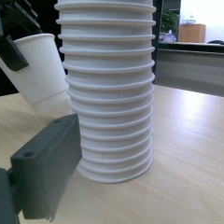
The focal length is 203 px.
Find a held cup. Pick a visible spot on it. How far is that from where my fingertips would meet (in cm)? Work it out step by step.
Where the fingertips would meet: at (158, 127), depth ≈ 11.2 cm
Held cup: at (37, 70), depth ≈ 27.1 cm
Forward = object depth - fingertip depth = 27.1 - 11.2 = 15.9 cm
Right of the fingertips ≈ -14.9 cm
Down from the fingertips ≈ -6.5 cm
Straight-line distance = sqrt(forward^2 + right^2 + down^2) = sqrt(15.9^2 + (-14.9)^2 + (-6.5)^2) = 22.7 cm
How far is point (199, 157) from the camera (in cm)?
24.0
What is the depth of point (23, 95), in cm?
28.4
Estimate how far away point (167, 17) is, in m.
4.327
